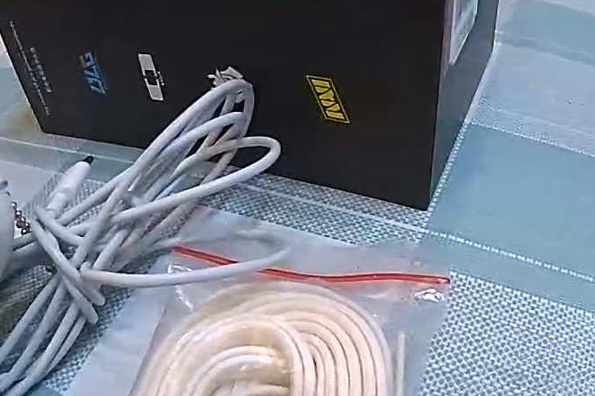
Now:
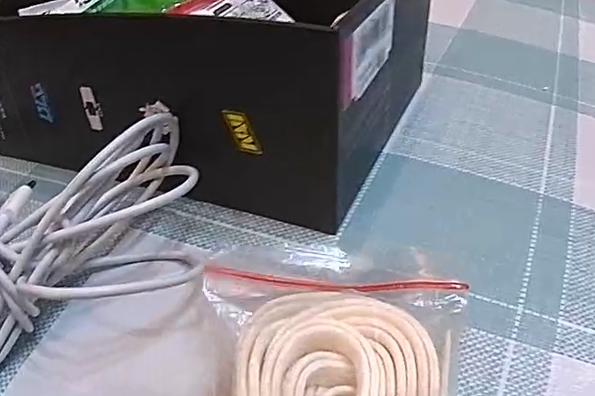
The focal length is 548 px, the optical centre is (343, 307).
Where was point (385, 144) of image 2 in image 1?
[466, 114]
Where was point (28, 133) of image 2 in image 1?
[77, 108]
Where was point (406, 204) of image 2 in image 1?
[496, 178]
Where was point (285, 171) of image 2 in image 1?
[375, 142]
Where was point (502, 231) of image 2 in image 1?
out of view
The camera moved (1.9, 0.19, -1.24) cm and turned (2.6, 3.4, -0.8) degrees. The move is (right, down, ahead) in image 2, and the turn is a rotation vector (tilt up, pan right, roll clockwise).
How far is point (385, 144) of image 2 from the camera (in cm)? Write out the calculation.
Match in image 1: (466, 114)
Lens distortion: too large to triangulate
Depth ≈ 21.3 cm
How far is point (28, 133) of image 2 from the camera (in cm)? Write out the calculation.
Match in image 1: (77, 108)
Lens distortion: too large to triangulate
Depth ≈ 19.9 cm
